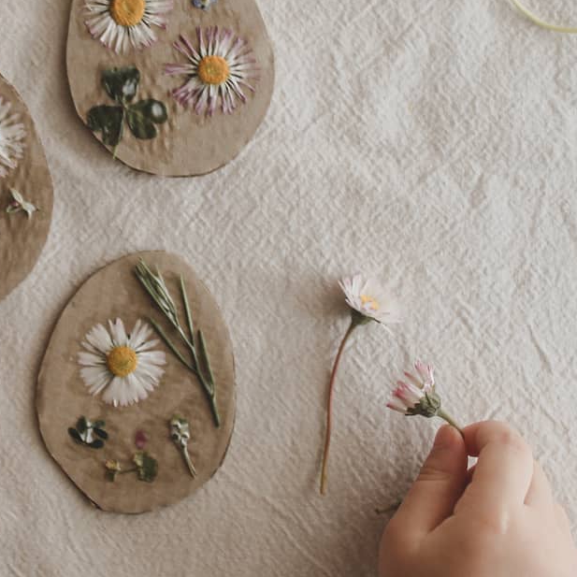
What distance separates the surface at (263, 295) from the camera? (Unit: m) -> 0.458 m
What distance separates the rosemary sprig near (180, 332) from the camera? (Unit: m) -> 0.454 m
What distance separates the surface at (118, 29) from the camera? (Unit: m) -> 0.455 m
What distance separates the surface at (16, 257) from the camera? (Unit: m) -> 0.452 m
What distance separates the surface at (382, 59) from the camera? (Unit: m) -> 0.464 m
